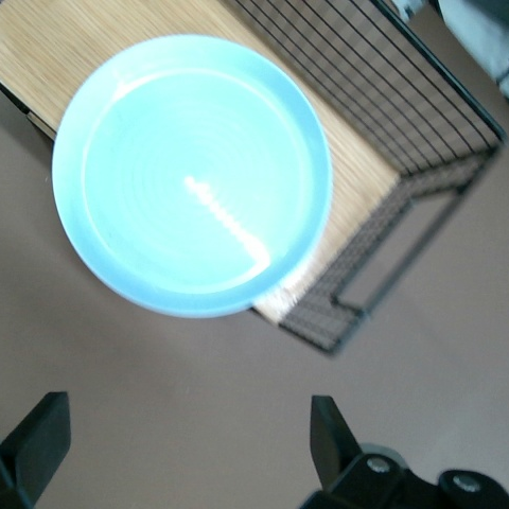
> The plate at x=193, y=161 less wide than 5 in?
Nope
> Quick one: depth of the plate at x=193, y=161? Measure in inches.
The camera is 11.3 in from the plate at x=193, y=161.
